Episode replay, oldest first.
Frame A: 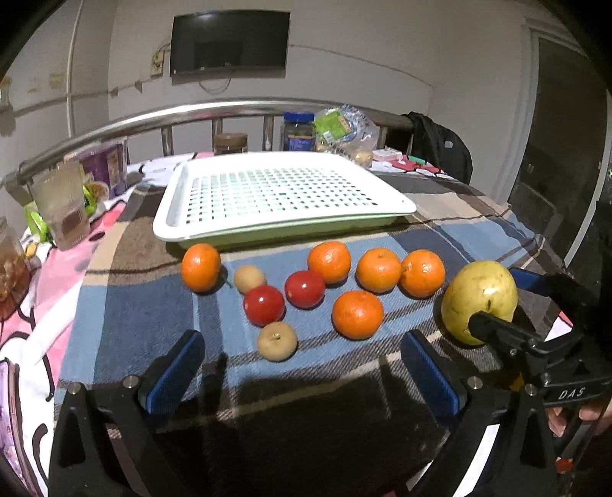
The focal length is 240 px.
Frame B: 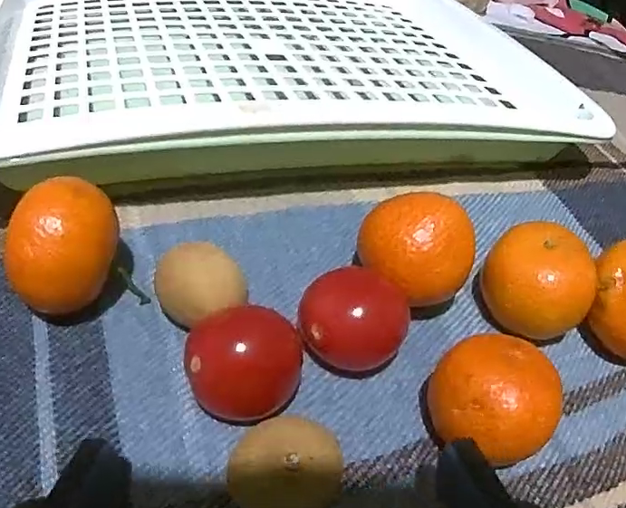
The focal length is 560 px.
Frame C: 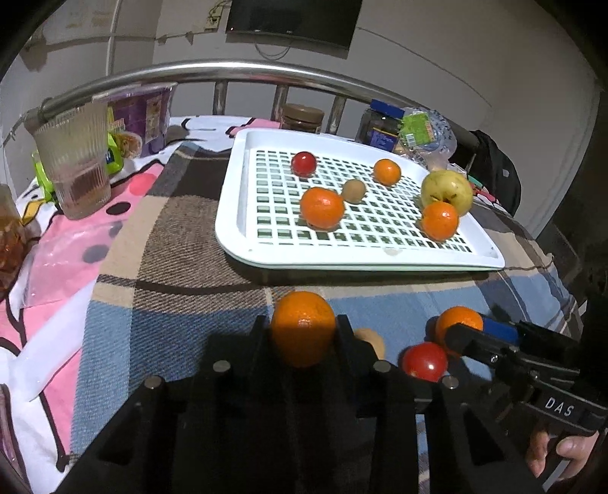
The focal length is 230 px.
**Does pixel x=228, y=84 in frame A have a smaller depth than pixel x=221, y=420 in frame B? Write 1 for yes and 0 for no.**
0

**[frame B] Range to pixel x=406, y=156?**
0.231 meters.

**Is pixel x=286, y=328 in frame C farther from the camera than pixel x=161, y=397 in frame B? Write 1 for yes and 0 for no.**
0

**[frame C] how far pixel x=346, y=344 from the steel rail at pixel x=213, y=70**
0.563 meters.

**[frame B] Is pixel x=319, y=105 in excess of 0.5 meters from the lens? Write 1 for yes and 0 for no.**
0

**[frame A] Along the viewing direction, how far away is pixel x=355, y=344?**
0.162 meters.

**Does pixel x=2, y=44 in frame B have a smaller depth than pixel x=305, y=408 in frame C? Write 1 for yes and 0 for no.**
0

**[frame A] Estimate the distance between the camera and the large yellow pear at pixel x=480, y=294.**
0.130 meters.

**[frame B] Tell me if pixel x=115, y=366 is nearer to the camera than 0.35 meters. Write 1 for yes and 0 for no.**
1

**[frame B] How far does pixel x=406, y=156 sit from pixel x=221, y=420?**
0.140 meters.

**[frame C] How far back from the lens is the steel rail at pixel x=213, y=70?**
0.355 meters.

